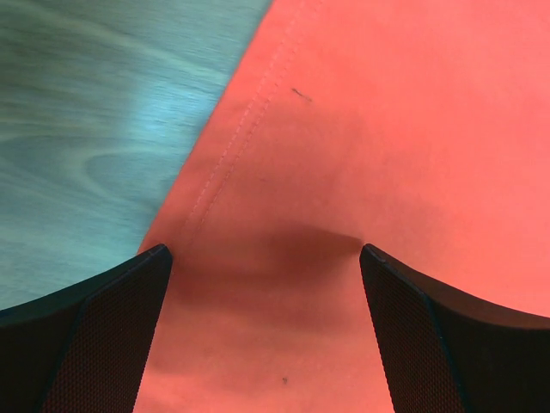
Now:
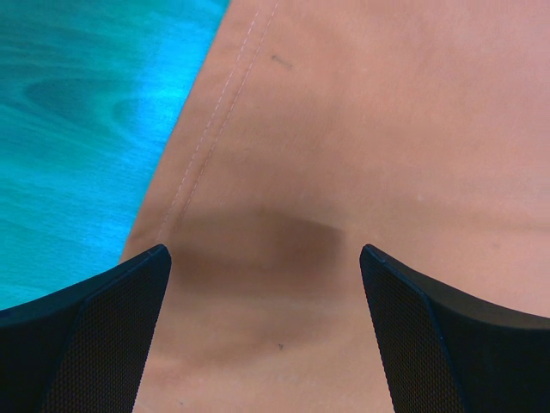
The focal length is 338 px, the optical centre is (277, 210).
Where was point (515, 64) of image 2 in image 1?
[484, 117]
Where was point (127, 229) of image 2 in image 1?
hidden
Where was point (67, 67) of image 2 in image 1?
[38, 124]
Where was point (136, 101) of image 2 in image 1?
[108, 157]
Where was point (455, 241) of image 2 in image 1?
hidden
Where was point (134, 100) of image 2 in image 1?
[106, 156]
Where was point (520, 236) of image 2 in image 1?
[495, 282]
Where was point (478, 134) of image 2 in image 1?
[451, 185]
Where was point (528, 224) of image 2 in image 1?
[502, 271]
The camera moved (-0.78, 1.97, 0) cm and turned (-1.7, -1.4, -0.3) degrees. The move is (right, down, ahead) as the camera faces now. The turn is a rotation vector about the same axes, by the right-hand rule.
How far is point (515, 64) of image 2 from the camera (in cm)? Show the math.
Match in image 1: (484, 117)
Lens distortion: small
With the camera's turn undone = (484, 117) rotated by (1.7, 1.4, 0.3) degrees = (498, 106)
Shift in y = 106 - 64 = 42 px
Pixels from centre = 106 - 210 = -104 px
Depth = (focal length · move down - pixels from centre · move ahead) / shift = (338 · 1.97 - (-104) · 0) / 42 = (665.86 - 0) / 42 = 665.86 / 42 = 15.9 cm
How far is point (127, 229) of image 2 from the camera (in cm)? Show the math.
Match in image 1: hidden, so can't triangulate
Estimated depth ≈ 15.6 cm
